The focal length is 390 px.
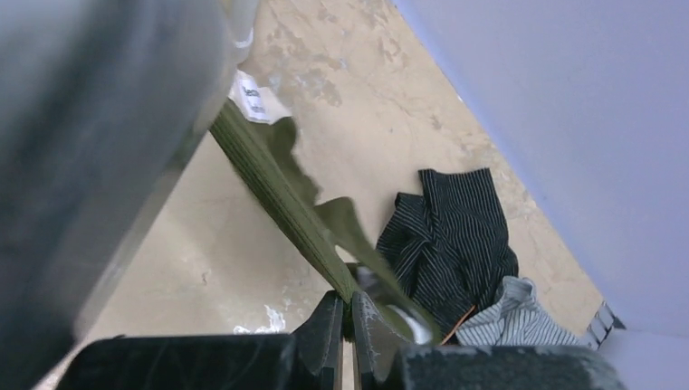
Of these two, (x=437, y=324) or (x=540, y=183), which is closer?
(x=437, y=324)

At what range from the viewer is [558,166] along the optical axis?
1.863ft

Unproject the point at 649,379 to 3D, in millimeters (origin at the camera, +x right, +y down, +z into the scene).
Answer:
(443, 268, 550)

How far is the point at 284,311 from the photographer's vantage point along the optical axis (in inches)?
17.33

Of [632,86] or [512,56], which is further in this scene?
[512,56]

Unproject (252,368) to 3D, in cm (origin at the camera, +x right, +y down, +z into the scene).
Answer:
(-0.7, 1.4, 3.2)

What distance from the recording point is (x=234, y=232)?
43.8 cm

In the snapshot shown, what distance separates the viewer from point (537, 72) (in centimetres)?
50.8

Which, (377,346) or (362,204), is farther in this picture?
(362,204)

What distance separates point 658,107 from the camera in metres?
0.428

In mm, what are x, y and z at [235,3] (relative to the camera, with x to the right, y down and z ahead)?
(-106, -187, 384)

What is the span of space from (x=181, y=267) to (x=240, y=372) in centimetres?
41.6

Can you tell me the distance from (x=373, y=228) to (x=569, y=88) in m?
0.306

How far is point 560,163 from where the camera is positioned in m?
0.561

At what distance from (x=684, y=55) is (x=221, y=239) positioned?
1.693 ft

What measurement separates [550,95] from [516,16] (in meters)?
0.112

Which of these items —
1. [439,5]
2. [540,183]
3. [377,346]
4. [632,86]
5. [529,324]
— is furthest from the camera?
[540,183]

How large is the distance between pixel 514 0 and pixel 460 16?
0.082 meters

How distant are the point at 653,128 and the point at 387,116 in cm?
31.9

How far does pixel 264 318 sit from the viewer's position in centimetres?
43.1

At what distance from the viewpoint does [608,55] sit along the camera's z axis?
435 mm

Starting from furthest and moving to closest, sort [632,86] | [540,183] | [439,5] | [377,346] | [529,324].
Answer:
[540,183]
[439,5]
[529,324]
[632,86]
[377,346]

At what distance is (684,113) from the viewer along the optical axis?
412 millimetres
